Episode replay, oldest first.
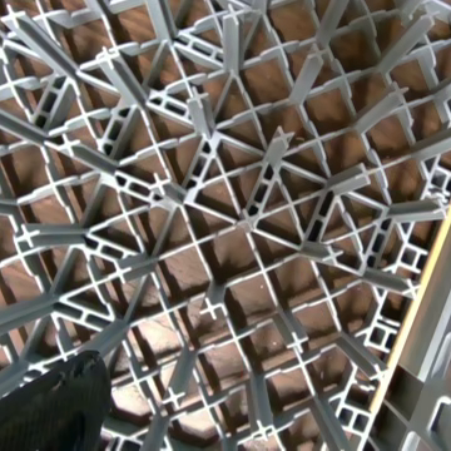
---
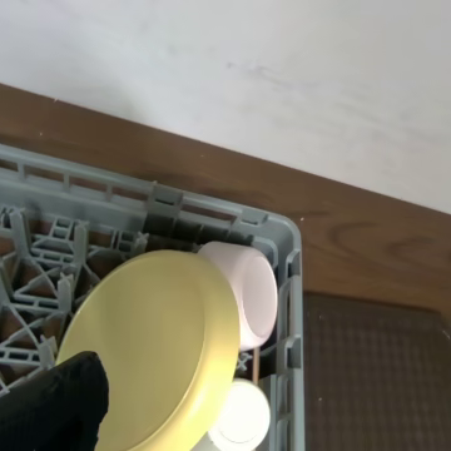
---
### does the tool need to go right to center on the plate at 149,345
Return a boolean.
False

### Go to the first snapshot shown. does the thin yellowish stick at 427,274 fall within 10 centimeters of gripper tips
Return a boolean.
False

